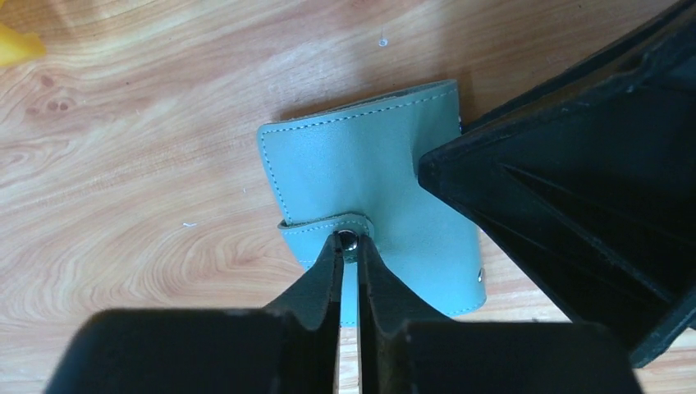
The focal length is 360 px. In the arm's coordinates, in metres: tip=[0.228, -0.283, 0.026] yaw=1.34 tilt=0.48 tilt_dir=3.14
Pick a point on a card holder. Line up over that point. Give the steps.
Card holder: at (361, 172)
Where the gripper would land: (355, 221)
Gap right in the picture ≈ 0.004 m
Gap up in the picture ≈ 0.032 m
Picture right, in the arm's axes = (cos(yaw), sin(yaw)) = (cos(1.34), sin(1.34)) = (0.229, 0.973)
Picture up, in the arm's axes = (-sin(yaw), cos(yaw)) = (-0.973, 0.229)
Move = gap right * picture right + gap up * picture up = 0.004 * (0.229, 0.973) + 0.032 * (-0.973, 0.229) = (-0.030, 0.011) m
Target = tip + move = (0.228, -0.283) + (-0.030, 0.011) = (0.198, -0.272) m
Distance to move = sqrt((-0.030)^2 + 0.011^2) = 0.032 m
Lined up to begin with (within 0.02 m)? 0.032 >= 0.02, so no
